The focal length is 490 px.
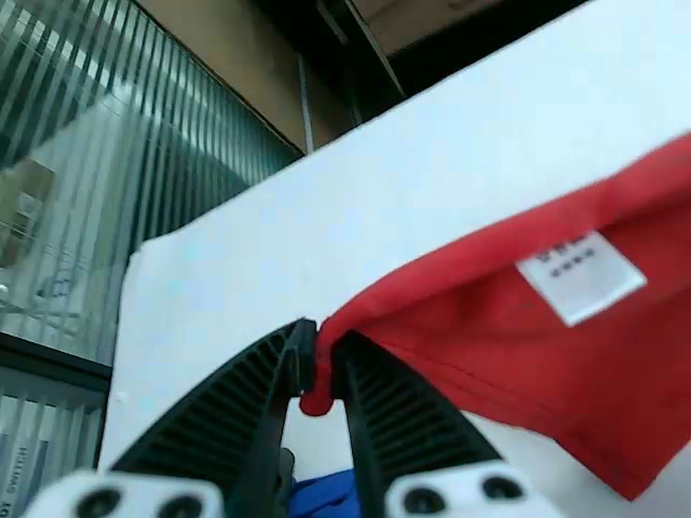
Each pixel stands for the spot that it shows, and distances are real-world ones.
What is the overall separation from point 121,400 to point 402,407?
1.925 feet

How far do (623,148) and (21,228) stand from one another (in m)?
0.695

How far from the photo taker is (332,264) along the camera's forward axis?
511mm

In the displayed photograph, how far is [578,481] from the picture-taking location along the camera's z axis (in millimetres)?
313

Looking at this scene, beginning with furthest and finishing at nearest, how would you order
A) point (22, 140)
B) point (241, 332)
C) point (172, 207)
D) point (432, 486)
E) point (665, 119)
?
point (172, 207)
point (22, 140)
point (241, 332)
point (665, 119)
point (432, 486)

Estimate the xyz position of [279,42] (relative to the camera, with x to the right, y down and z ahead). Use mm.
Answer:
(-219, -717, 1610)

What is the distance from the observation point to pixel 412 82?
1.288 m

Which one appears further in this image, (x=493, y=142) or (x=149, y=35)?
(x=149, y=35)

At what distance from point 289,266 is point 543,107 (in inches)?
11.90

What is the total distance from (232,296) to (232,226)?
0.346ft

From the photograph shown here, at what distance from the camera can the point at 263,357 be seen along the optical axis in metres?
0.113

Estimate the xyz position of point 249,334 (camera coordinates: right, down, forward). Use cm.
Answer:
(-10.4, 8.0, 52.9)

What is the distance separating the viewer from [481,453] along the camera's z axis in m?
0.083

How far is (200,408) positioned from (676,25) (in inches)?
20.50

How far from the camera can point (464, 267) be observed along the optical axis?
12.1cm

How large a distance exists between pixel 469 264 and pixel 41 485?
0.631 meters

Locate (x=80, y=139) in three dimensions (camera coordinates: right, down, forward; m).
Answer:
(-0.416, -0.189, 0.768)

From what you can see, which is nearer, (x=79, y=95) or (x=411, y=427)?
(x=411, y=427)

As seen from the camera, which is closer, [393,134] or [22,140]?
[393,134]

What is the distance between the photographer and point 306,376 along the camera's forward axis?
121 millimetres

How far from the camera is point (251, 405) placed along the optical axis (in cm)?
9.7

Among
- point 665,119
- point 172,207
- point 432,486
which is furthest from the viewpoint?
point 172,207

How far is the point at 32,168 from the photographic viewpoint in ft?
2.226
